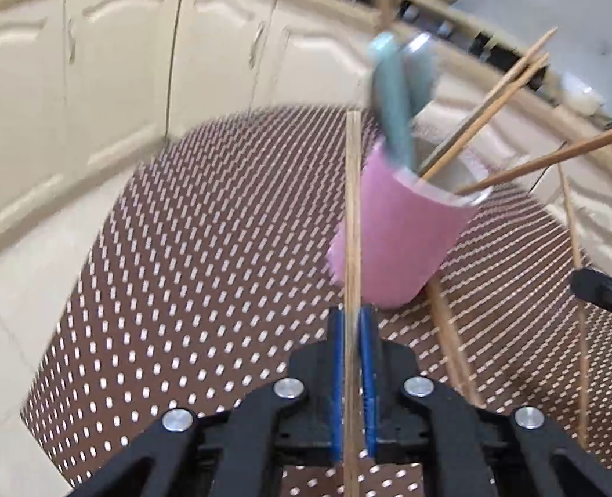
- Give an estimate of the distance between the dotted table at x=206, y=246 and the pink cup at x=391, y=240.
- 5.3 inches
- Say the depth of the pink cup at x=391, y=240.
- 8.8 inches
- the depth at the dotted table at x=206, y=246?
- 10.3 inches
